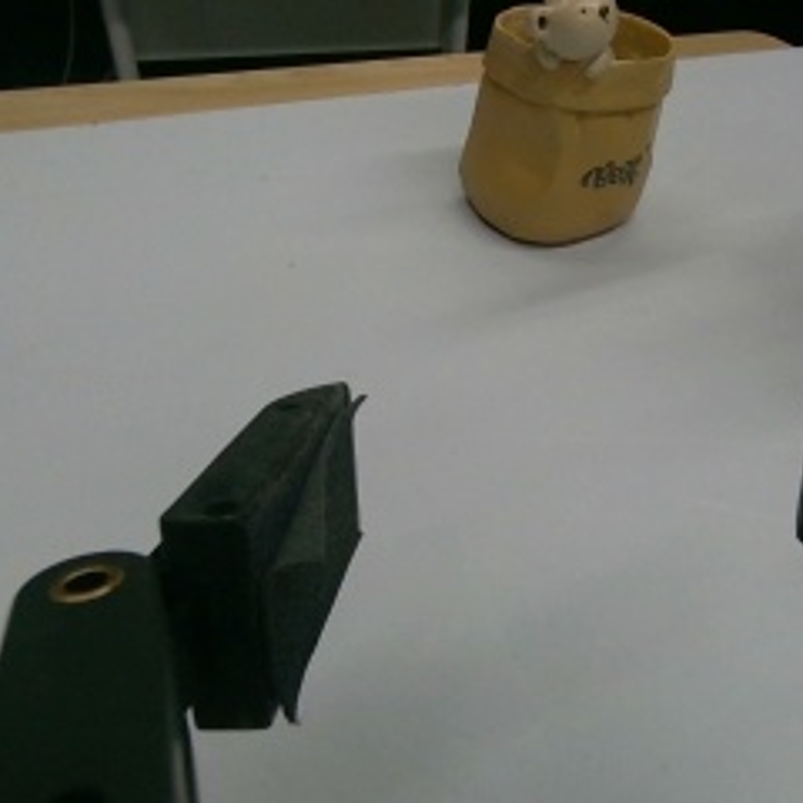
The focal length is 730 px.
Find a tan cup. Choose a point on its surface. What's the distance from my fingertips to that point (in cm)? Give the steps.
Where the fingertips would meet: at (571, 450), depth: about 11.4 cm
Tan cup: at (553, 162), depth: about 28.9 cm
Ahead = object depth - fingertip depth = 28.9 - 11.4 = 17.5 cm
Right of the fingertips: about 0.8 cm
Down from the fingertips: about -10.3 cm
Total distance = sqrt(ahead^2 + right^2 + down^2) = sqrt(17.5^2 + 0.8^2 + (-10.3)^2) = 20.3 cm
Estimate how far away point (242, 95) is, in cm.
43.3
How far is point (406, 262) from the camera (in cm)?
29.6
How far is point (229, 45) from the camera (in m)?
1.53
